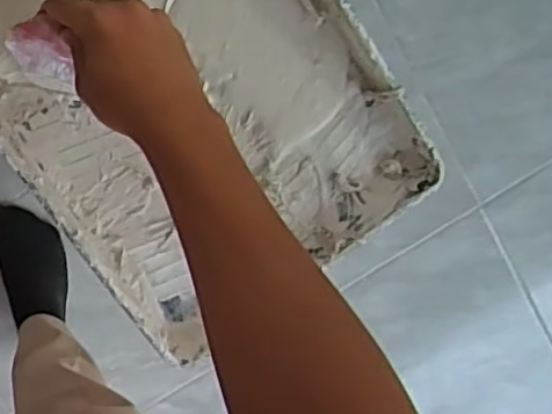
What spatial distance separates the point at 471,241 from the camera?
1.214 m

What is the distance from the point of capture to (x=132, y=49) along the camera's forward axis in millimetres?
401

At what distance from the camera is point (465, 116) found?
1164 millimetres

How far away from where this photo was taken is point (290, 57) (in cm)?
57.0

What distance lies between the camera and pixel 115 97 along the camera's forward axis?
40.7 cm

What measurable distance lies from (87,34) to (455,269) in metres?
0.915

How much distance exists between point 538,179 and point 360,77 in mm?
711

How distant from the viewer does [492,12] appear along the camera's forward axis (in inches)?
44.47

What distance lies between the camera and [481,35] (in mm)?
1131

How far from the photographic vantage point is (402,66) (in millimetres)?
1106

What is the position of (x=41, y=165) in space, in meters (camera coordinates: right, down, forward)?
(-0.187, -0.032, 0.538)

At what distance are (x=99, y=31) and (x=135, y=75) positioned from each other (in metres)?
0.041

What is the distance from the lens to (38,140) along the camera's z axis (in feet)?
1.757

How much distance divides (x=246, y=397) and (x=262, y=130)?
27.7 cm

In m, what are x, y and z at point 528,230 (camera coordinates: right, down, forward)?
(0.378, 0.027, 1.247)

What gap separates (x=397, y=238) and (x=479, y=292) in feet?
0.532

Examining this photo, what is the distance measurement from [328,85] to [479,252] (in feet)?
2.324

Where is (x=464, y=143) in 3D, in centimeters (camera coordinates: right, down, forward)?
(27.8, -10.5, 118.6)
